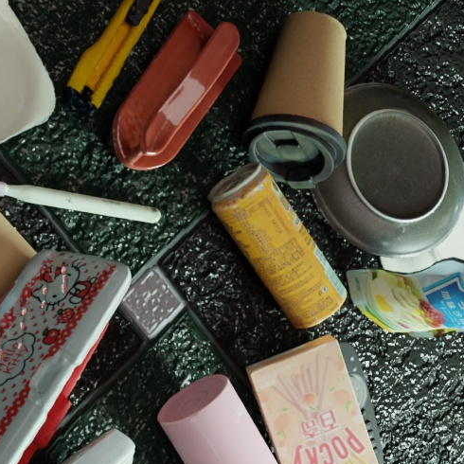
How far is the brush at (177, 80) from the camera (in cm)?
70.5
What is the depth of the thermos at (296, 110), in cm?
77.4
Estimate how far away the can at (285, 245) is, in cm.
76.0
